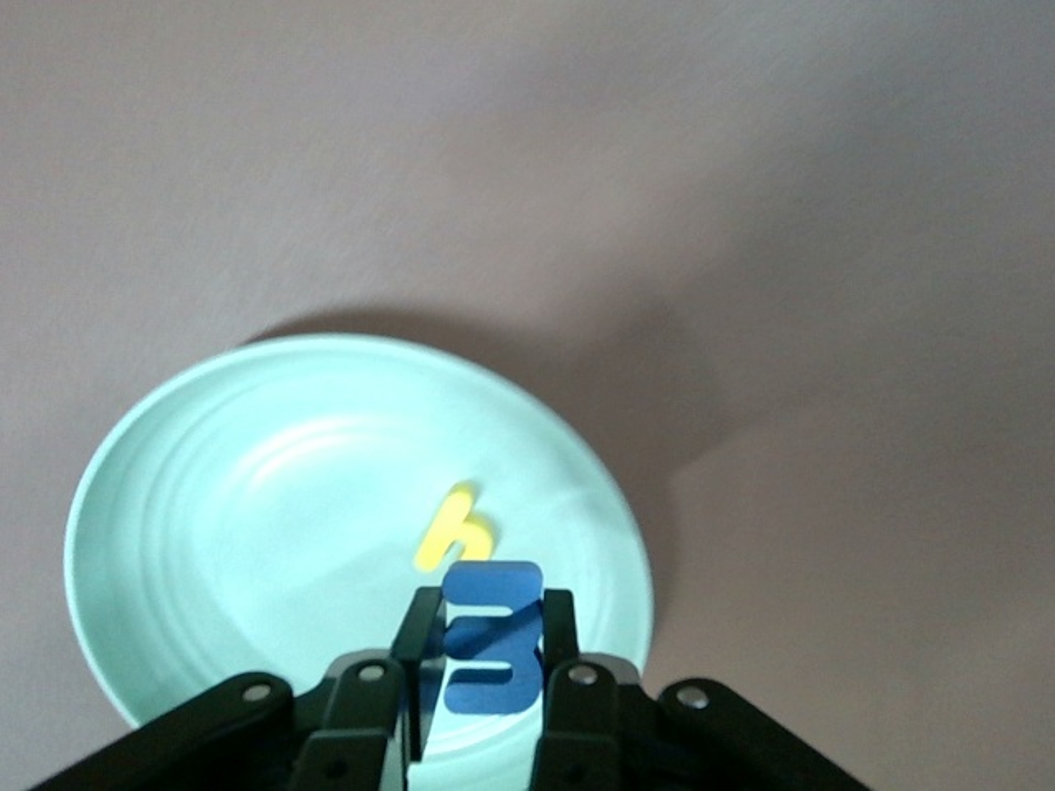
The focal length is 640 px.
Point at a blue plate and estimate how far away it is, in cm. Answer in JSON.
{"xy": [254, 510], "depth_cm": 23.0}
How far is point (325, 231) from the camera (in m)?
0.204
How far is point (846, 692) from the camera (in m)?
0.259
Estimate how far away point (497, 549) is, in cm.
23.2
